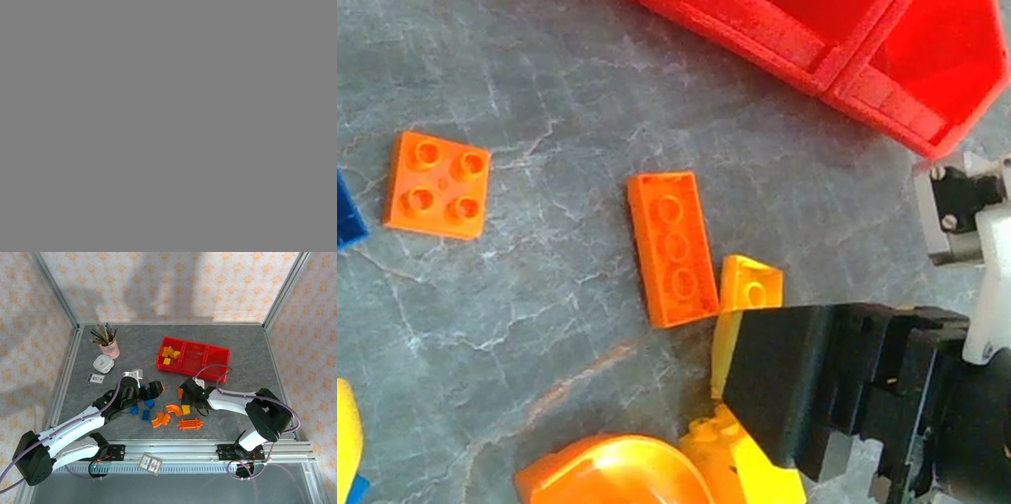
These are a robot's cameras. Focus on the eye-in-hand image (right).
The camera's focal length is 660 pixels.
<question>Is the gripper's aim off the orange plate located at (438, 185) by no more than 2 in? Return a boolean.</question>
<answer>False</answer>
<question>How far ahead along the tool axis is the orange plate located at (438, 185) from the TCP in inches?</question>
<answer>5.0</answer>
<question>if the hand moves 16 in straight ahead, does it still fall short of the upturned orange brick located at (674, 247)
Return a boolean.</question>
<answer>False</answer>
